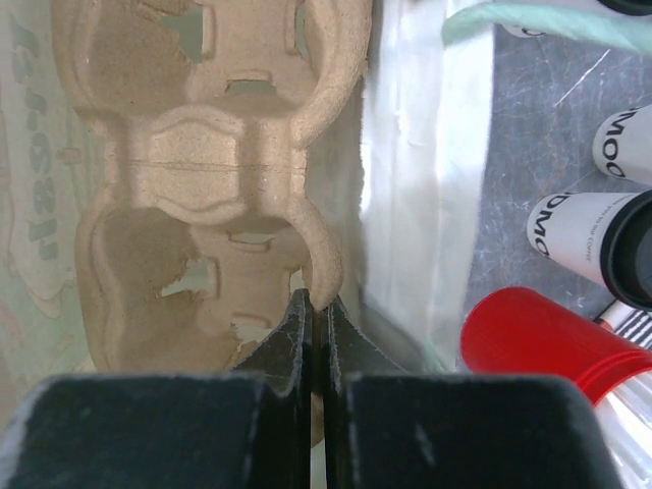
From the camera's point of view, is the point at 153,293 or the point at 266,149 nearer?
the point at 266,149

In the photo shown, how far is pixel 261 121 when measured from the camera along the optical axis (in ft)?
0.387

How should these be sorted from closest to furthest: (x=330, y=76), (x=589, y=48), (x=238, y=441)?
(x=238, y=441)
(x=330, y=76)
(x=589, y=48)

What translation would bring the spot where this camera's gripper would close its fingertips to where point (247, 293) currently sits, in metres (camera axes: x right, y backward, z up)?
(-0.031, -0.022, 0.000)

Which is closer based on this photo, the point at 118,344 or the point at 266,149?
the point at 266,149

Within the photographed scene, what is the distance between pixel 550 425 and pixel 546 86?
40.3cm

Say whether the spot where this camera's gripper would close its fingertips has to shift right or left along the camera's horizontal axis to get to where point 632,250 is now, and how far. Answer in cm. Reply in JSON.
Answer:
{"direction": "right", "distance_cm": 21.1}

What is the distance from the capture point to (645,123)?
0.321m

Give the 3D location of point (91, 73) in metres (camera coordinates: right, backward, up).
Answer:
(-0.079, -0.134, 0.058)

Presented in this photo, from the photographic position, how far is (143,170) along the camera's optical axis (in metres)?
0.126

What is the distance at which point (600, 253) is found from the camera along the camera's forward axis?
0.932ft

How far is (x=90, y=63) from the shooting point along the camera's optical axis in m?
0.134

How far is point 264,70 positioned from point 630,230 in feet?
0.876

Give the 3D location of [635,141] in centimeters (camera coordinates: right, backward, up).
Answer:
(25.9, -32.8, 8.7)

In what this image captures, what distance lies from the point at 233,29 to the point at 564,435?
16.6cm

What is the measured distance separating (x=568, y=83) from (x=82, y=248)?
0.406 metres

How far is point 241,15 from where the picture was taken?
15.1 centimetres

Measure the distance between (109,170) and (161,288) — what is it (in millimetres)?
56

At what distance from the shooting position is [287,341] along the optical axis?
0.317 feet

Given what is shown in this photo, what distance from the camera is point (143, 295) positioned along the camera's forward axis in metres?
0.158

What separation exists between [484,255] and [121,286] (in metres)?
0.331

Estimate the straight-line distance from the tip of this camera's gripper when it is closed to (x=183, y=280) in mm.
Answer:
64

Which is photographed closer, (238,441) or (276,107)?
(238,441)

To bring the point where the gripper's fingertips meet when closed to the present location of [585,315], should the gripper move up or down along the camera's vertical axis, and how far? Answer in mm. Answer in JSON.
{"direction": "down", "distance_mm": 54}

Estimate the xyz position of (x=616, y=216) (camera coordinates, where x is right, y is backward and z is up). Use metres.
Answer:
(0.206, -0.277, 0.020)

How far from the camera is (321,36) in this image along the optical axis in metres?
0.111

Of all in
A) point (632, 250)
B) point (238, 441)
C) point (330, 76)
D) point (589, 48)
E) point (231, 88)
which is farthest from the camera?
point (589, 48)
